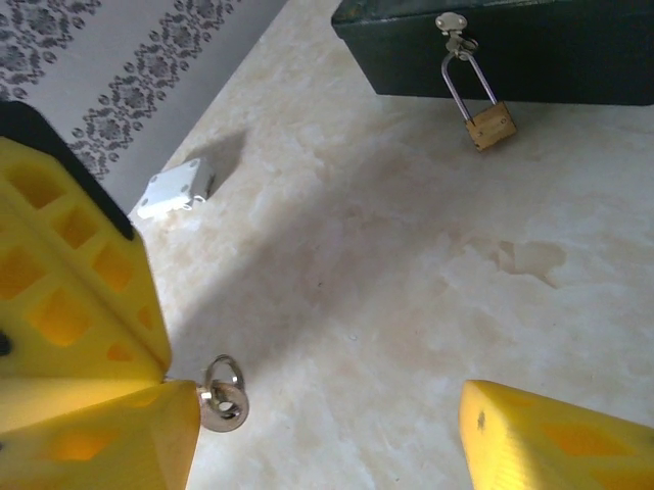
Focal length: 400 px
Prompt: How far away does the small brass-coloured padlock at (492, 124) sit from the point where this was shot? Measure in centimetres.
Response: 28.7

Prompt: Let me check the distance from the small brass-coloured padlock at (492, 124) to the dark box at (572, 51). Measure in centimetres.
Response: 6.3

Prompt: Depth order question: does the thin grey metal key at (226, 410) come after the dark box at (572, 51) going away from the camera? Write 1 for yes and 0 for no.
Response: 0

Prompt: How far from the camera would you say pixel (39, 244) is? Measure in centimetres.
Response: 7.8

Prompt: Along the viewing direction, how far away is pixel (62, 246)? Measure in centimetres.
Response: 8.3

